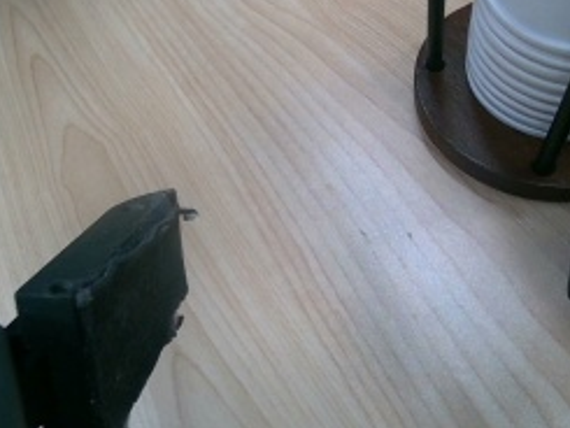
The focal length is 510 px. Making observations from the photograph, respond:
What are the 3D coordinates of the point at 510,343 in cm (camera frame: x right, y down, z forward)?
(7.6, 4.3, 16.4)

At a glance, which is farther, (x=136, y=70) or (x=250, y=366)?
(x=136, y=70)

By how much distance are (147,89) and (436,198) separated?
14.9cm

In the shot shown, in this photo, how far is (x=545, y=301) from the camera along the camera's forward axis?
16.8 centimetres

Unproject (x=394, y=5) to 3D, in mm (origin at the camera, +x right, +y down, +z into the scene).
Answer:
(56, -106, 248)

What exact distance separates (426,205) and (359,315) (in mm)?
51

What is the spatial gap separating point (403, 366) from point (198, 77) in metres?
0.164

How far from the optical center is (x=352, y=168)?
208 mm

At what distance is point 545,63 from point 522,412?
11.2 centimetres

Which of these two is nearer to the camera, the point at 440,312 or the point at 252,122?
the point at 440,312

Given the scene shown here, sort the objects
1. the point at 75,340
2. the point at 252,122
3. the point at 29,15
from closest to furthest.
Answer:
the point at 75,340 < the point at 252,122 < the point at 29,15

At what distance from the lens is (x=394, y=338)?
6.82 inches

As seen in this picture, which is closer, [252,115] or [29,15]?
[252,115]

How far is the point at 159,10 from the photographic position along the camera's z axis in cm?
27.8

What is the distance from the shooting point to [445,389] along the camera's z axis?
162 mm

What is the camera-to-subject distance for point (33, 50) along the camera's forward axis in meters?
0.281

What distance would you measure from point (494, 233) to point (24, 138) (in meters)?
0.217

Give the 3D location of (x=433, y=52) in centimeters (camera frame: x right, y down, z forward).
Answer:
(6.2, -6.7, 20.1)

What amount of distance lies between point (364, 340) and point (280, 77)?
130 mm

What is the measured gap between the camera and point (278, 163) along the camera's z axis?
21.6 cm

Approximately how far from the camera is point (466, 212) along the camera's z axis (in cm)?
18.9

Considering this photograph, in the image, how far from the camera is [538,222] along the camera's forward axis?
181 mm

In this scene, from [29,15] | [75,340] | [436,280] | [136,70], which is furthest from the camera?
[29,15]
